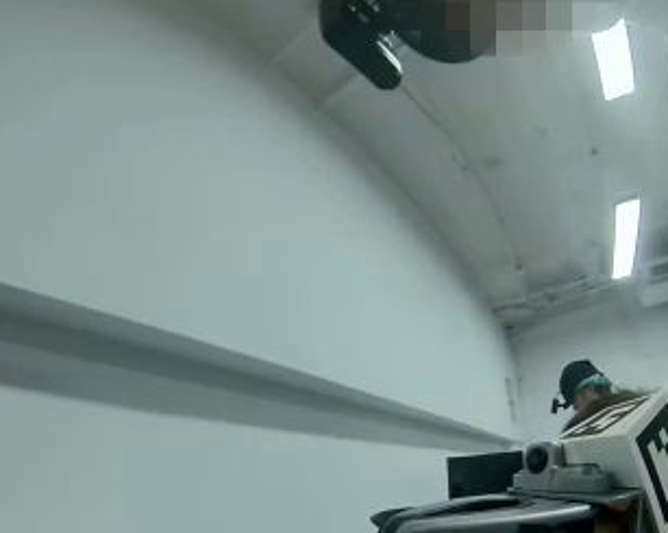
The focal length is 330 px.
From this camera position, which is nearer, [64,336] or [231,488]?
[64,336]

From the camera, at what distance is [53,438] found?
468 millimetres

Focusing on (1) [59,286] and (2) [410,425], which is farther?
(2) [410,425]

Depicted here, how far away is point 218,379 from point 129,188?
1.845 feet

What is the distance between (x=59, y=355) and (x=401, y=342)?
1.36m

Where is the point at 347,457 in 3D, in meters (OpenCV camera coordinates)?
(0.064, 0.722, 1.111)

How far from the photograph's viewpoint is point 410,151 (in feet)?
7.85

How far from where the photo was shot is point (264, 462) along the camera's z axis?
828 millimetres

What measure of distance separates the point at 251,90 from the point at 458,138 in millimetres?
1631

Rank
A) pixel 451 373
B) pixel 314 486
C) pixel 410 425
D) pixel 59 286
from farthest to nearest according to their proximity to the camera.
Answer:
pixel 451 373
pixel 410 425
pixel 314 486
pixel 59 286

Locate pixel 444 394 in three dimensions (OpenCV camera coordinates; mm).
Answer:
(649, 695, 1738)

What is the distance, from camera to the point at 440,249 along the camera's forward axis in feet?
9.40

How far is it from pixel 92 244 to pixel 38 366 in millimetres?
290

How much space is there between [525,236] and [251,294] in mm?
3211

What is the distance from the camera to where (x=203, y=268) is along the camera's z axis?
0.81 m

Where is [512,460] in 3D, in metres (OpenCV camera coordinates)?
(0.751, 0.724, 1.097)

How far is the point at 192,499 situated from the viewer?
61.5 centimetres

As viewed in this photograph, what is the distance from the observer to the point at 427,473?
1.55 meters

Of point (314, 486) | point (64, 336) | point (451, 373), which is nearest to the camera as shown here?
point (64, 336)

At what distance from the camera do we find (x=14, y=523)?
0.32m

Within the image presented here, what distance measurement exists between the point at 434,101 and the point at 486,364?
216.9 cm

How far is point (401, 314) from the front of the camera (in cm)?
166.1

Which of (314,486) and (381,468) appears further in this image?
(381,468)
